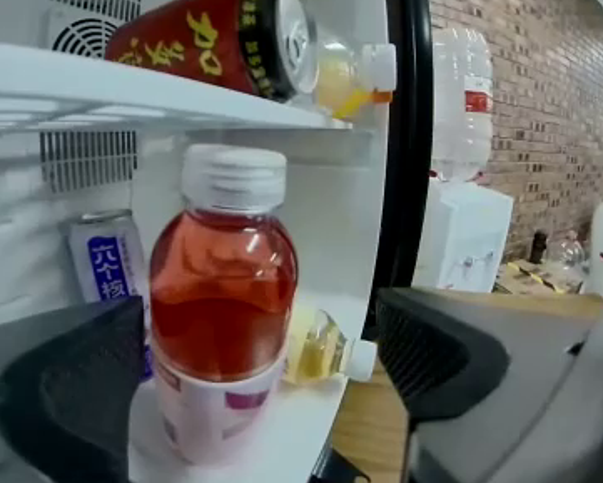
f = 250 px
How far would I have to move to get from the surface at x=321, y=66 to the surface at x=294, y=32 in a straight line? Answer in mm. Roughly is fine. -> 61
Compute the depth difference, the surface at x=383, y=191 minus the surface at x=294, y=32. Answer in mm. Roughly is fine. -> 184
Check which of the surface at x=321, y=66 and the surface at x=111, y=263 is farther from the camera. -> surface at x=111, y=263
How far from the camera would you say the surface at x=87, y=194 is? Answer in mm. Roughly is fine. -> 166
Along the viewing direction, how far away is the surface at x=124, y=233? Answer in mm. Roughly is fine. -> 169
